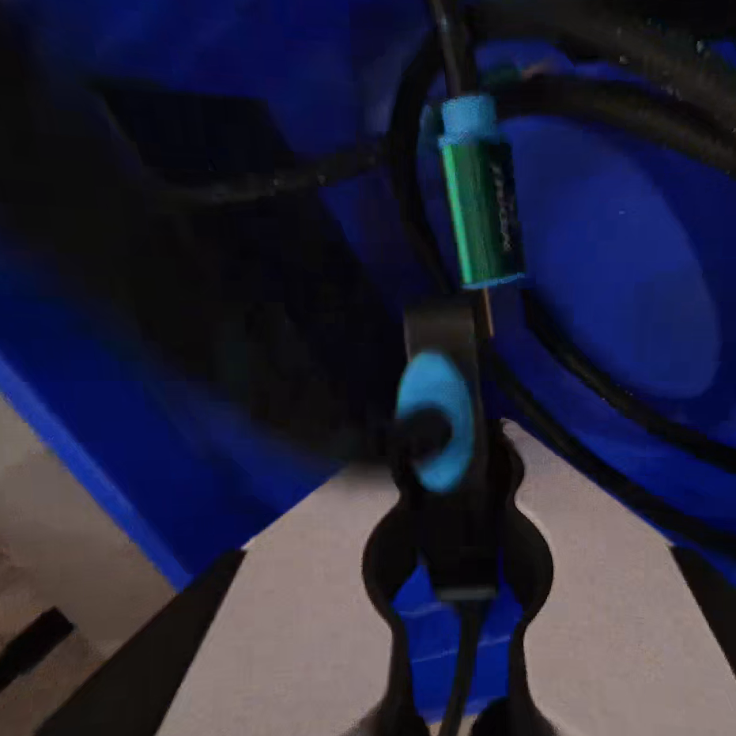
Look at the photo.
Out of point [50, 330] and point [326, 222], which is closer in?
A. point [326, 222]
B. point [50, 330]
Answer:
A.
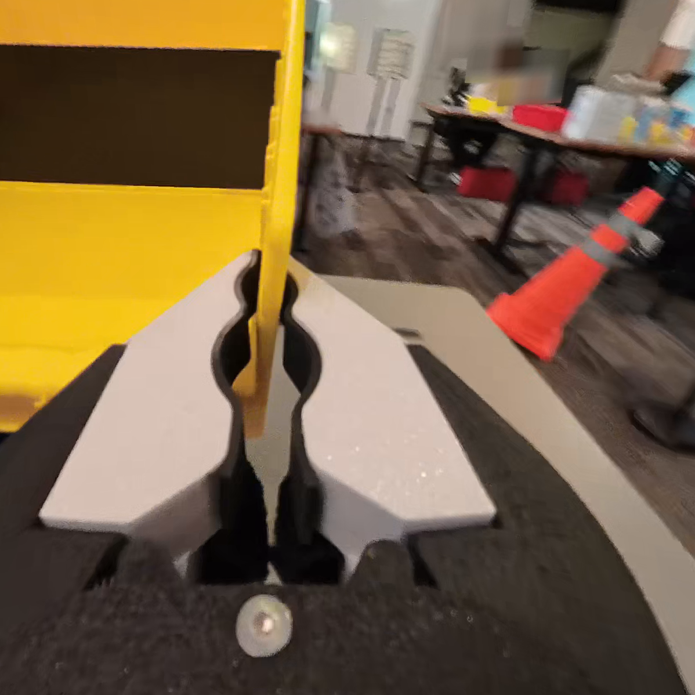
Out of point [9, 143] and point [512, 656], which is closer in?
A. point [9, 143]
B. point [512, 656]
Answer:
B.
